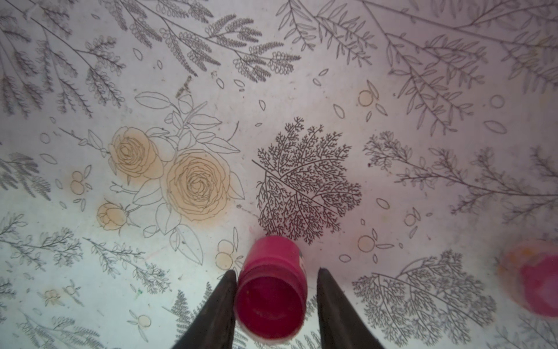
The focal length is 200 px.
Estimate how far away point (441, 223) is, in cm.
10.5
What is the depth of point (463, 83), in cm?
9.7
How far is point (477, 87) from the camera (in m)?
0.097
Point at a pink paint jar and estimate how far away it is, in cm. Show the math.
Position in the image: (272, 290)
Opposite edges: (238, 284), (306, 296)
Apparent span = sqrt((306 - 238)^2 + (296 - 284)^2) = 69 px
Real span: about 2.8 cm
Depth = focal length * real span / apparent span = 200 * 2.8 / 69 = 8.1 cm
